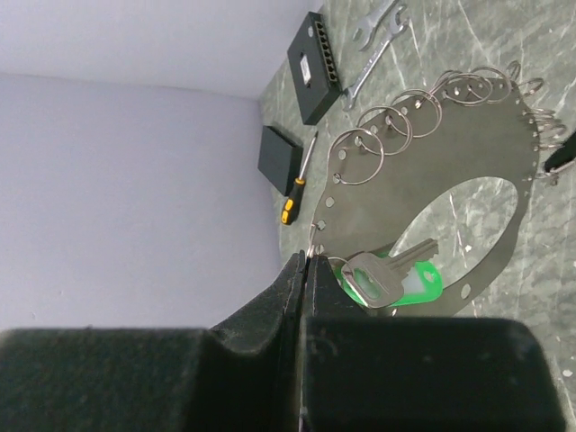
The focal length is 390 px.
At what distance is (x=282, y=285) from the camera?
0.109 metres

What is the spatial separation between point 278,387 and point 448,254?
411 millimetres

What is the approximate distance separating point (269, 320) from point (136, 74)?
0.857 m

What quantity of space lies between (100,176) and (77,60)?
217 mm

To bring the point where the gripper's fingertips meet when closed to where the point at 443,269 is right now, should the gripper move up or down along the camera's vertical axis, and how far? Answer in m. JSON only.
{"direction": "down", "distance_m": 0.044}

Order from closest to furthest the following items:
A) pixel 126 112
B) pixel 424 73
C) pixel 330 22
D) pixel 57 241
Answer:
pixel 424 73 < pixel 330 22 < pixel 57 241 < pixel 126 112

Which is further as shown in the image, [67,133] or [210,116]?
[210,116]

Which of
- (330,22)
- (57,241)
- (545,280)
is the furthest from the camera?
(57,241)

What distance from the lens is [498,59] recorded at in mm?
356

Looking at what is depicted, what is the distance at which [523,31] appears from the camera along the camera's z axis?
33.1 centimetres

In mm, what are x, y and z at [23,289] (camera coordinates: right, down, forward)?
(-444, 124, 702)

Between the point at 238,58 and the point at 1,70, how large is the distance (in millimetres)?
433

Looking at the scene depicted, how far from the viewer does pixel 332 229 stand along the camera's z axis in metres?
0.152

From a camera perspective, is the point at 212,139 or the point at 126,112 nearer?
the point at 126,112

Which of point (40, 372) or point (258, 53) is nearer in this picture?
point (40, 372)

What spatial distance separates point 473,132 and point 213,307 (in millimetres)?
714

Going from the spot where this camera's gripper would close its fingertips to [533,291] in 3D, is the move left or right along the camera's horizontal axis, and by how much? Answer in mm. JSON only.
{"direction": "right", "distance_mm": 214}

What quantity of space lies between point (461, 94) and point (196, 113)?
2.642 feet

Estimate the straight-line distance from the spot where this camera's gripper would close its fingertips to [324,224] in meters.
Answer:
0.016

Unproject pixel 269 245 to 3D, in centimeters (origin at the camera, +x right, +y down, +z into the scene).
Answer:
(-4.0, 6.6, 89.0)

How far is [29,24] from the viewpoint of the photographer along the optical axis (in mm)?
659

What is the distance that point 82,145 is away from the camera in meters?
0.795

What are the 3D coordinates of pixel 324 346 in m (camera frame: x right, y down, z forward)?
(0.003, 0.011, 0.032)

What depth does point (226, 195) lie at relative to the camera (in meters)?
0.881

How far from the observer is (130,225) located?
79.1 cm

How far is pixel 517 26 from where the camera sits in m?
0.336

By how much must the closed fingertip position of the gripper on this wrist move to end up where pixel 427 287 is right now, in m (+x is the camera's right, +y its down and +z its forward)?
(0.052, 0.013, 0.017)
